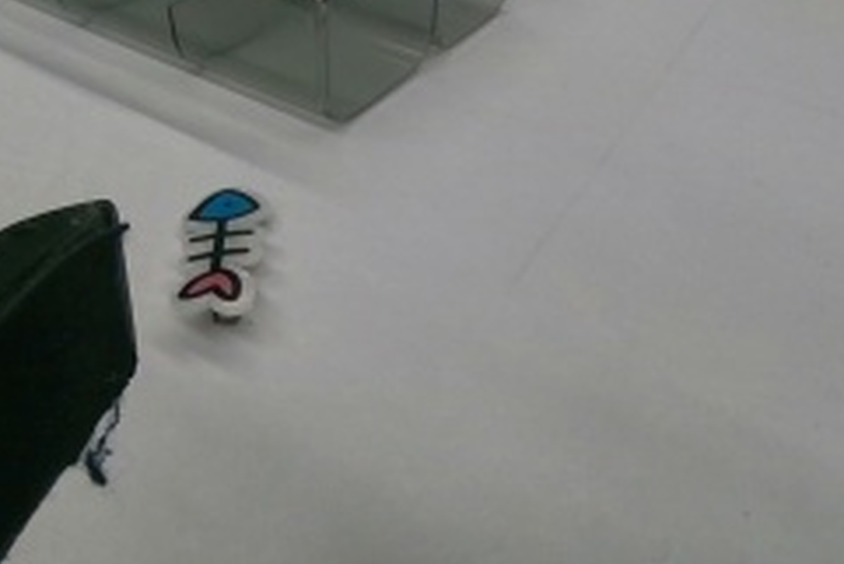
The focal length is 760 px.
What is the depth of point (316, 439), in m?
0.147
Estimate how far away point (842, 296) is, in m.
0.187
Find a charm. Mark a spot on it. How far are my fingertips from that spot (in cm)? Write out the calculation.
Where the fingertips would meet: pixel (500, 247), depth ≈ 11.2 cm
Charm: pixel (222, 225), depth ≈ 18.7 cm
Ahead = object depth − fingertip depth = 18.7 − 11.2 = 7.5 cm
Right of the fingertips ≈ -6.2 cm
Down from the fingertips ≈ -0.1 cm
Distance = √(ahead² + right² + down²) = √(7.5² + (-6.2)² + (-0.1)²) = 9.7 cm
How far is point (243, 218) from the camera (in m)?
0.191
